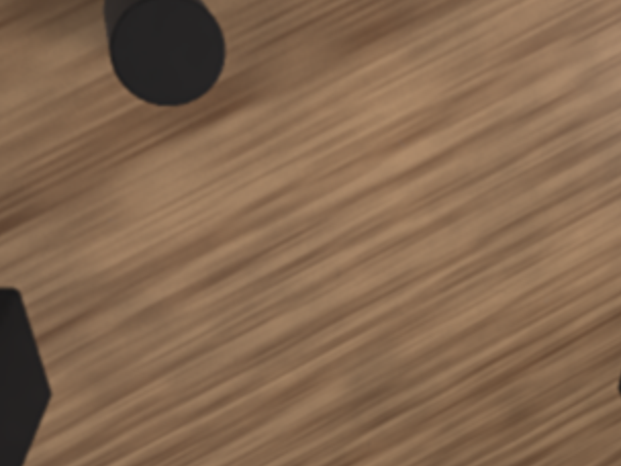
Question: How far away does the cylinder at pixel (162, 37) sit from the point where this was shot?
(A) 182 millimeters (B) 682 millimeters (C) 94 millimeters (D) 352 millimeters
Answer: A

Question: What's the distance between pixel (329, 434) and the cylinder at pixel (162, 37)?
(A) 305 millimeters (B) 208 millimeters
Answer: B

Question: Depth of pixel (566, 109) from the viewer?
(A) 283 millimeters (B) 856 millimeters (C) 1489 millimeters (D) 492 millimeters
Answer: A

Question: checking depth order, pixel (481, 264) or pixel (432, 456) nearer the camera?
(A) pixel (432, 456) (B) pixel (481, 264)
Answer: B

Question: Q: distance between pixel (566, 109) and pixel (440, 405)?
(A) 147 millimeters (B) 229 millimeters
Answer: A

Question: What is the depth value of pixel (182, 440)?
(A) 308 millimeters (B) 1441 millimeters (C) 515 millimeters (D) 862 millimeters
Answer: A

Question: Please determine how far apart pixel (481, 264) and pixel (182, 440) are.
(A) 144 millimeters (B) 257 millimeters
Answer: A

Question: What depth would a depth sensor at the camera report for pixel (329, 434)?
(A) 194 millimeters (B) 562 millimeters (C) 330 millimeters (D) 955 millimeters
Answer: C

